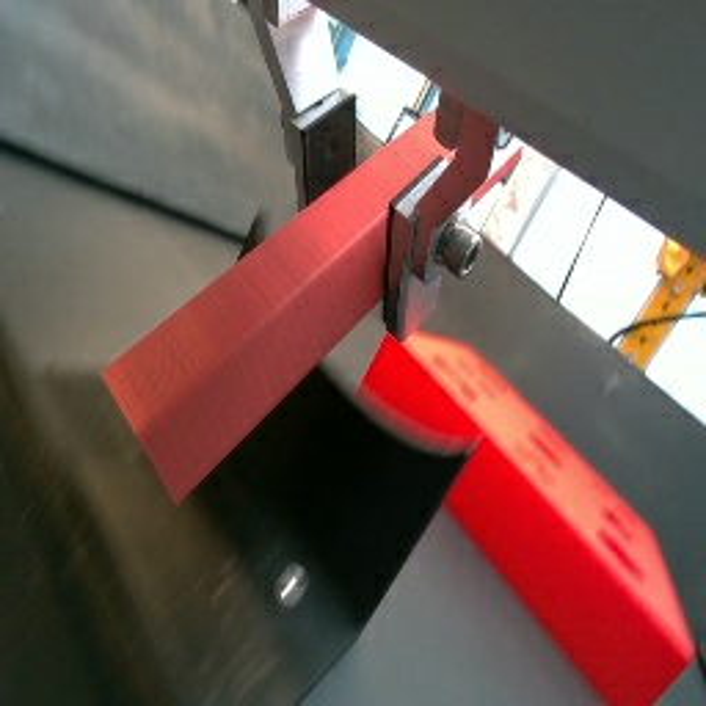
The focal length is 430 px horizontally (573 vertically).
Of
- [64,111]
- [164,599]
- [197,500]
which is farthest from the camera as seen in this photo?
[64,111]

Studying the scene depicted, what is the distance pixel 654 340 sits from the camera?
20.94 inches

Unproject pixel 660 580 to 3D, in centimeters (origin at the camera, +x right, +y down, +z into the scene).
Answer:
(22.0, 11.9, 29.7)

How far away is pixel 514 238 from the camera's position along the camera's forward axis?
615 millimetres

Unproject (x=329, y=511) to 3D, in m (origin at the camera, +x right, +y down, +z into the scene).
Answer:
(-0.006, 0.047, 0.168)

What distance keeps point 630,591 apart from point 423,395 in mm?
149

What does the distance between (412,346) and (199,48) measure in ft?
0.971

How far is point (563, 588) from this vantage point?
0.261 m

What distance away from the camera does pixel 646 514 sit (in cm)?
46.9

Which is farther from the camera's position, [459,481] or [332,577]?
[459,481]

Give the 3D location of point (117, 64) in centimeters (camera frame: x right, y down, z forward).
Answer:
(-17.4, -16.5, 32.5)

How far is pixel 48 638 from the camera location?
0.105 m

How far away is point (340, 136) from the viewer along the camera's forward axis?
5.56 inches

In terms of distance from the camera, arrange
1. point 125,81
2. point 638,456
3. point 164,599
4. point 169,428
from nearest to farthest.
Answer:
point 169,428 → point 164,599 → point 125,81 → point 638,456

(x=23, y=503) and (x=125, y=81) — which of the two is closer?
(x=23, y=503)

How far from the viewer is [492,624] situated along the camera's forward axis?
0.234m

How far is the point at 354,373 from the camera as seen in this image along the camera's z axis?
377 millimetres

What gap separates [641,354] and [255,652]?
0.580 metres

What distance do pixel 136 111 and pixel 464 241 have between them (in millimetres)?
317

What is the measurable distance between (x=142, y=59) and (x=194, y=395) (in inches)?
13.21

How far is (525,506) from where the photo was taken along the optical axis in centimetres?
27.4

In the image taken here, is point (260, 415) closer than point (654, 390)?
Yes
